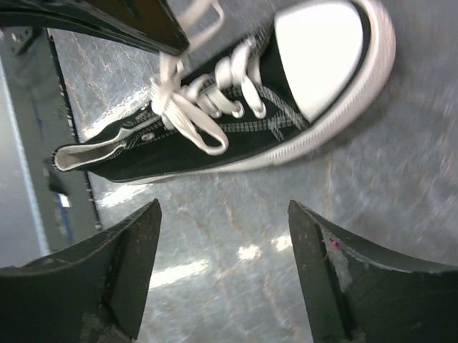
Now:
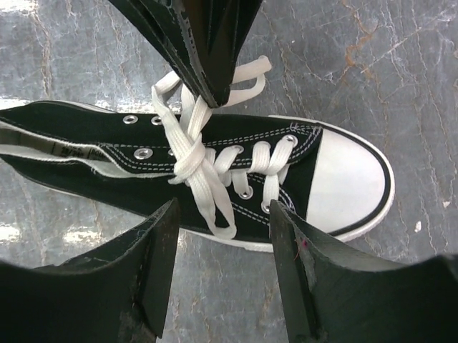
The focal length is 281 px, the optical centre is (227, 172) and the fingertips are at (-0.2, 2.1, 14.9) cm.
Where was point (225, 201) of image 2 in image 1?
[204, 119]
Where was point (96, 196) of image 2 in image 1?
[149, 172]
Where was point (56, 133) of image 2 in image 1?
[106, 138]
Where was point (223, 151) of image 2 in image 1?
[191, 83]
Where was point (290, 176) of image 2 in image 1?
[264, 71]
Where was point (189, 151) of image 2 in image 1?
[159, 92]
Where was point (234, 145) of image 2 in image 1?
[201, 74]
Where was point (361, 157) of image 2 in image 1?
[320, 9]
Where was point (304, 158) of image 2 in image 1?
[266, 49]
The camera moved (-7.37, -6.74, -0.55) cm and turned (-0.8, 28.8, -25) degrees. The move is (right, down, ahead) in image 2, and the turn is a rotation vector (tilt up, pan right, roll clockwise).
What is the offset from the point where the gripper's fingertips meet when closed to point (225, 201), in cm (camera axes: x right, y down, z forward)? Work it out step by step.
Match in image 1: (204, 119)
Lens distortion: small
Corrected for the turn = (204, 119) rotated by (0.8, -28.8, 25) degrees = (79, 66)
Parallax in x = 79 - 225 = -146 px
Pixels from centre = 79 - 227 = -148 px
Depth = (focal length × move right - pixels from centre × move ahead) / parallax = (281 × (-7.37) - (-148) × (-0.55)) / (-146) = (-2070.97 - 81.4) / (-146) = -2152.37 / (-146) = 14.7 cm
Right of the camera = (x - centre x) × depth / focal length = (225 - 227) × 14.7 / 281 = -0.1 cm
Down from the camera = (y - centre y) × depth / focal length = (201 - 172) × 14.7 / 281 = 1.5 cm
Offset = (right, down, depth) - fingertips = (-0.1, 1.5, 14.7) - (-0.2, 2.1, 14.9) = (0.1, -0.6, -0.2) cm
Would the fingertips close on that exact spot? yes
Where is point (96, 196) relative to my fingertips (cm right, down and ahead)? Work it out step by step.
Match in image 1: (149, 172)
Lens distortion: small
Corrected for the turn = (149, 172) rotated by (0.8, -28.8, 25) degrees = (-29, 86)
Parallax in x = -29 - 96 = -125 px
Pixels from centre = -29 - 227 = -256 px
Depth = (focal length × move right - pixels from centre × move ahead) / parallax = (281 × (-7.37) - (-256) × (-0.55)) / (-125) = (-2070.97 - 140.8) / (-125) = -2211.77 / (-125) = 17.7 cm
Right of the camera = (x - centre x) × depth / focal length = (96 - 227) × 17.7 / 281 = -8.3 cm
Down from the camera = (y - centre y) × depth / focal length = (196 - 172) × 17.7 / 281 = 1.5 cm
Offset = (right, down, depth) - fingertips = (-8.3, 1.5, 17.7) - (-0.2, 2.1, 14.9) = (-8.1, -0.6, 2.8) cm
Would the fingertips close on that exact spot? no
